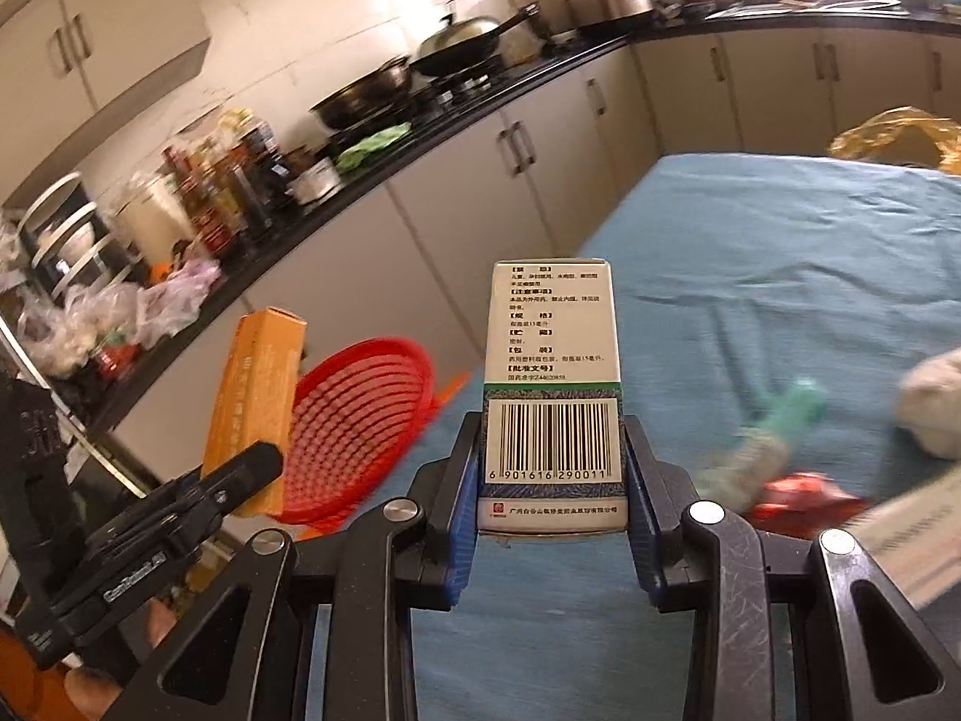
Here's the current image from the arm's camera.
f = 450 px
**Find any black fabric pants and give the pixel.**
not found

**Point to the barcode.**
(555,440)

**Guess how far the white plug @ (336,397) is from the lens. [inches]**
no white plug visible

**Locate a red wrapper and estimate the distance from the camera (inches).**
(802,499), 5.7 inches

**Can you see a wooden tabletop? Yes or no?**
no

